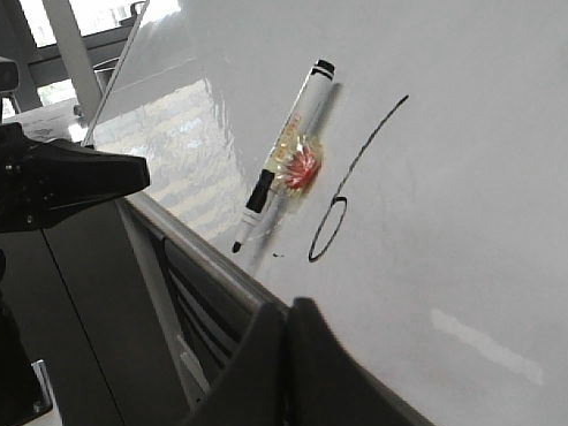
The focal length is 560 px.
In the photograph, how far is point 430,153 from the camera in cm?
28.9

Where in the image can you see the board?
(489, 157)

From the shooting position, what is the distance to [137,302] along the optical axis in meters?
1.18

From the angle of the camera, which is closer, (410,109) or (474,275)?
(474,275)

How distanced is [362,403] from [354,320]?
0.730 ft

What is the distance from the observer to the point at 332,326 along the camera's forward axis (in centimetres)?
30.7

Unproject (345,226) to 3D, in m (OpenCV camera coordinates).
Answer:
(0.035, 0.008, 0.325)

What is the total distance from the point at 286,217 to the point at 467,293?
157 millimetres

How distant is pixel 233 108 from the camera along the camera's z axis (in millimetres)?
500

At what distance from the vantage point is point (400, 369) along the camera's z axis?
260mm

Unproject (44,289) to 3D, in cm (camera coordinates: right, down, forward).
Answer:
(-45.6, 14.5, 108.8)

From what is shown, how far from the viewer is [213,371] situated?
0.60 meters

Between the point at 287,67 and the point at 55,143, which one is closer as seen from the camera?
the point at 55,143

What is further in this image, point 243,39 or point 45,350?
point 45,350

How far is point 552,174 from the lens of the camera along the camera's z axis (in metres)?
0.23

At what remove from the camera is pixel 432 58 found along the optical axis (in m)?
0.31

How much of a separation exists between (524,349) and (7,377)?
1.355 ft

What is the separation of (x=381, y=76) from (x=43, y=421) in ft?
1.26
